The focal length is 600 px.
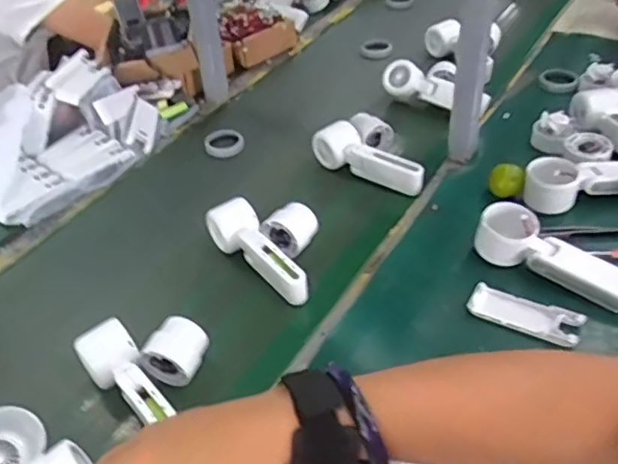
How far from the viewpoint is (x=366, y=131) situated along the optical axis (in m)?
0.866

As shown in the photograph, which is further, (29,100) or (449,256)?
(29,100)

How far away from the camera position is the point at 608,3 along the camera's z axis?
1137 millimetres

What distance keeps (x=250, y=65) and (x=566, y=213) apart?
648 mm

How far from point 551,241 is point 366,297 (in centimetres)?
20.7

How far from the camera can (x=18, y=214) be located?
0.790m

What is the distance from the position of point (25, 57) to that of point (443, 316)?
1.018 metres

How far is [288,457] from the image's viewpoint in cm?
31.6

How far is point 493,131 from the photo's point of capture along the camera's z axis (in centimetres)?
87.7

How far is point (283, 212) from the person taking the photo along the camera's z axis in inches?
28.72

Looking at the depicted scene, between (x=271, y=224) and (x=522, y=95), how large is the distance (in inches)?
18.92

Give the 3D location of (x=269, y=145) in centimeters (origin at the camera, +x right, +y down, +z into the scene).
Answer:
(-6.3, -13.8, 95.8)

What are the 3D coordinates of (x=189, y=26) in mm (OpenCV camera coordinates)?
(-193, -331, 968)

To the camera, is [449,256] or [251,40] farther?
[251,40]

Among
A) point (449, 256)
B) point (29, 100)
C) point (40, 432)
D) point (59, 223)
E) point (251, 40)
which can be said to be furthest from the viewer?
point (251, 40)

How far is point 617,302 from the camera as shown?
607 millimetres

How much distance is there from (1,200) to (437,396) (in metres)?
0.693

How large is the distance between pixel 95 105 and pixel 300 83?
415mm

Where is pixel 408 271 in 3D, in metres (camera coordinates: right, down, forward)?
(0.111, 0.044, 0.677)

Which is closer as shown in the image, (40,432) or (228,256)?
(40,432)

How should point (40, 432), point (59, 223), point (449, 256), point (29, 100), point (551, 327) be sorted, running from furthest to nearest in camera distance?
point (29, 100), point (59, 223), point (449, 256), point (551, 327), point (40, 432)

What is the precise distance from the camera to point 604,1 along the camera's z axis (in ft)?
3.729

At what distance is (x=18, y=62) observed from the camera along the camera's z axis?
1209 millimetres
